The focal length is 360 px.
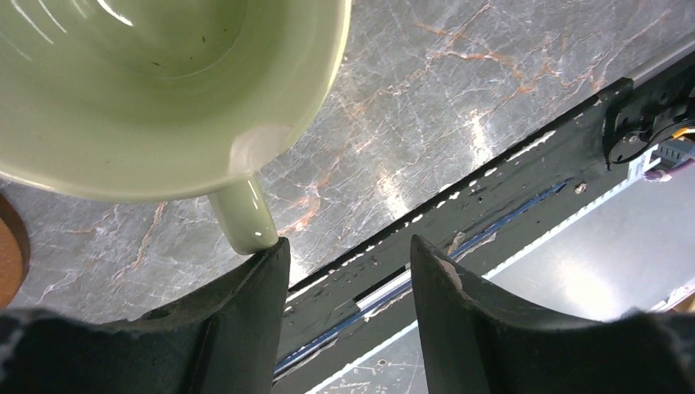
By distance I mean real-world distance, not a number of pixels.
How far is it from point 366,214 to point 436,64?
4.09 inches

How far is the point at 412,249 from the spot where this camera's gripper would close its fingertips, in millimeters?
27

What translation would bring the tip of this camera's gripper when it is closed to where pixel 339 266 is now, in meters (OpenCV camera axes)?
(-0.008, 0.031, 0.109)

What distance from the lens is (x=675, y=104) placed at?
0.979 feet

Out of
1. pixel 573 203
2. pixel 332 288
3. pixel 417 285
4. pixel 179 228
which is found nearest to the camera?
pixel 417 285

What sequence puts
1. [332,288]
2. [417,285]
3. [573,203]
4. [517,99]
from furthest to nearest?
[573,203] > [332,288] > [517,99] > [417,285]

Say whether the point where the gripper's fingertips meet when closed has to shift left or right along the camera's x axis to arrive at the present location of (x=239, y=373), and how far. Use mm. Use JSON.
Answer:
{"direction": "left", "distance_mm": 25}

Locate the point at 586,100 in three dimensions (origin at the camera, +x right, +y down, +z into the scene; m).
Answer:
(0.180, -0.075, 0.271)

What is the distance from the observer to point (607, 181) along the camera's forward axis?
33.9cm

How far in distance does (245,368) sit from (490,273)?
300 mm

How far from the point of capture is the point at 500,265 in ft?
1.117

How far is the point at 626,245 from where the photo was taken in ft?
1.430

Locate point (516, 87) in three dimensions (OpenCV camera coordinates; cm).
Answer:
(10.9, -7.4, 23.6)

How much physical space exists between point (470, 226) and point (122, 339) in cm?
28.0

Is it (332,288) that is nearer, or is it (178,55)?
(178,55)

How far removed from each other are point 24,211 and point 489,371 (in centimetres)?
20.1

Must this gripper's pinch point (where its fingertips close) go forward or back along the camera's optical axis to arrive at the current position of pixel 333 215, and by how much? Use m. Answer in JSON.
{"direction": "forward", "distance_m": 0.082}

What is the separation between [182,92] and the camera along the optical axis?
14.5 centimetres

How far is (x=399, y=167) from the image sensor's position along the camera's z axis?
0.764 ft

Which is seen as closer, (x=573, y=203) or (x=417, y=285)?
(x=417, y=285)

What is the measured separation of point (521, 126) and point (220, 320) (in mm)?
251

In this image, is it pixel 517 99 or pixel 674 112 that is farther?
pixel 674 112

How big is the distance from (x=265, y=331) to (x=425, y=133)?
16.3 cm

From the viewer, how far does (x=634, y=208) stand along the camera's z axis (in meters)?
0.392

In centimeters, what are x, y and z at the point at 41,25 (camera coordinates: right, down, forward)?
(-10.7, -5.9, 12.0)

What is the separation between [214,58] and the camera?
14.7 cm

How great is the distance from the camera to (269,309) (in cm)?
11.0
